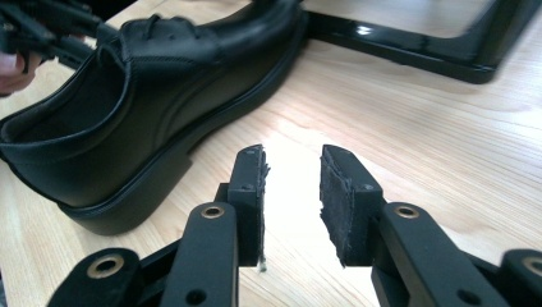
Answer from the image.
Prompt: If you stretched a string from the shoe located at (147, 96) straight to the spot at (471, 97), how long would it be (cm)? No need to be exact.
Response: Approx. 23 cm

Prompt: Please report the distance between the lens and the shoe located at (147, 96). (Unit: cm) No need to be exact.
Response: Approx. 18 cm

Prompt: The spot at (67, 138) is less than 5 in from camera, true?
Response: No

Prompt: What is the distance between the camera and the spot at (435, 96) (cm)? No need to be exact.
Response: Approx. 22 cm

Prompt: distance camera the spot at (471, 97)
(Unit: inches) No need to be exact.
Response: Approx. 8 in

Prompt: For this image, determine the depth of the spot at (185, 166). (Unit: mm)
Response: Approx. 236 mm

